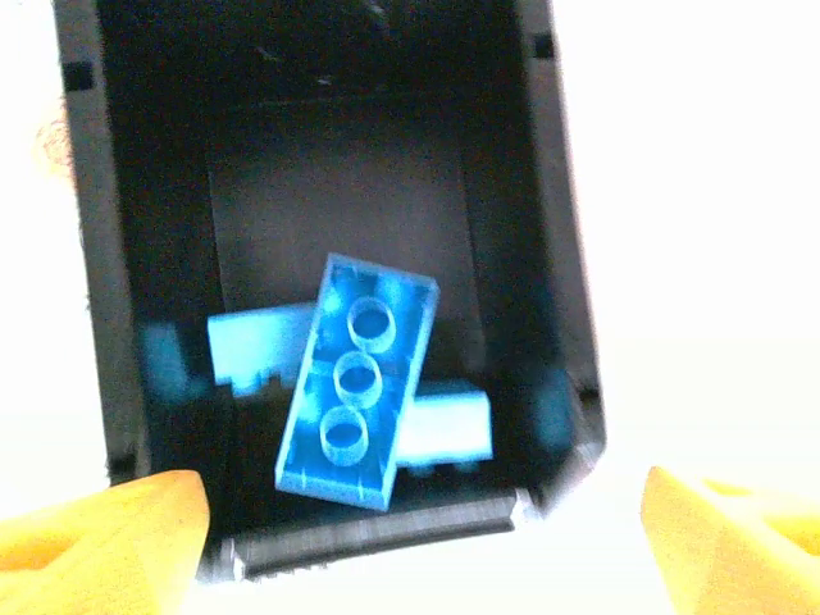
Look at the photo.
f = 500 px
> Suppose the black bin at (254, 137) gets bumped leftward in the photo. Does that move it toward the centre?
no
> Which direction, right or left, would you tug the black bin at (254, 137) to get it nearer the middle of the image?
right
